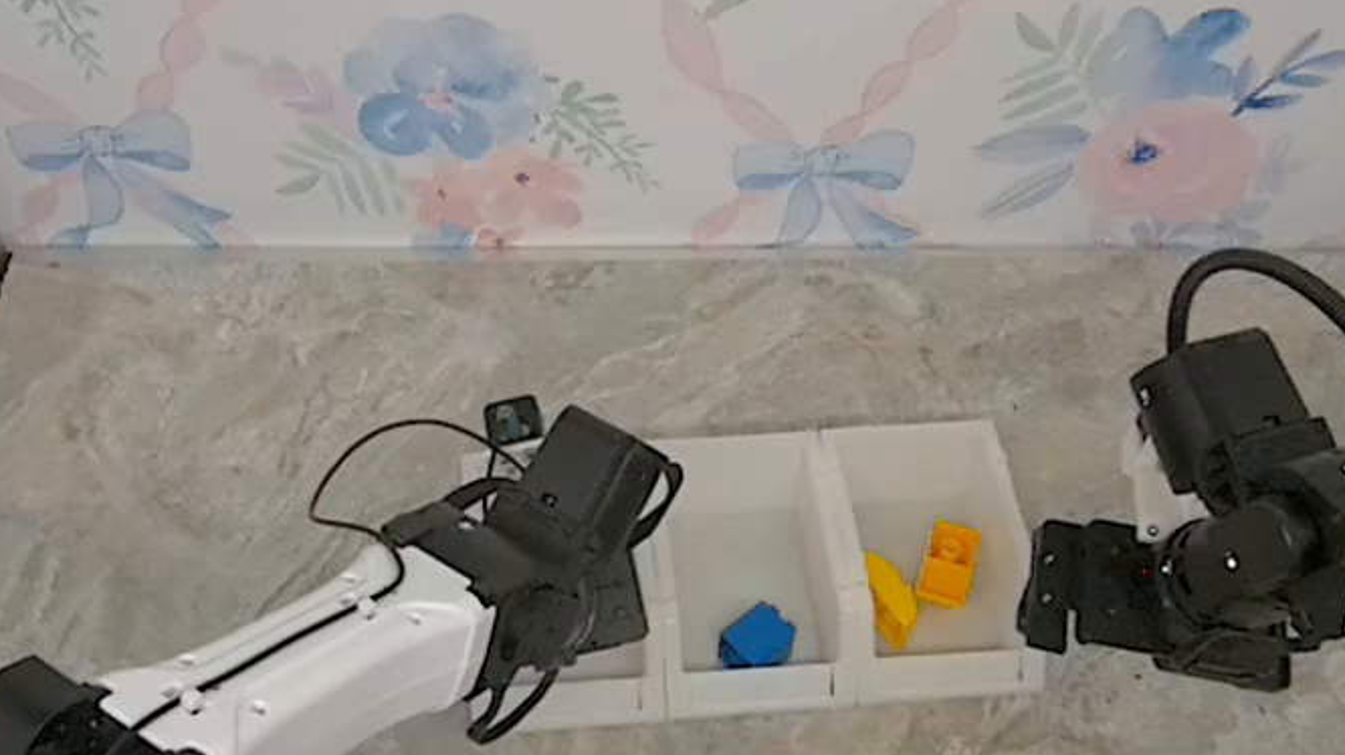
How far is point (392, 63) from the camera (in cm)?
113.0
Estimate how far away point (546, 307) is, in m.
1.205
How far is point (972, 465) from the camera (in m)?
1.030
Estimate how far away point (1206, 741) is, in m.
0.966
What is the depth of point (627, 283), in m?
1.216
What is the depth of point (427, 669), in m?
0.614
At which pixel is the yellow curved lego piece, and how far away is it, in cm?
(893, 590), 100.2 cm
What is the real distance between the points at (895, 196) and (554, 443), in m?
0.595
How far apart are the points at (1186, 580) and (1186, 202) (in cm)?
60.5
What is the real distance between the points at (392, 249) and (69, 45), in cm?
29.1
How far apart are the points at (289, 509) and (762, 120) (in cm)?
46.6
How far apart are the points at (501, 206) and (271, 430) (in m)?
0.268
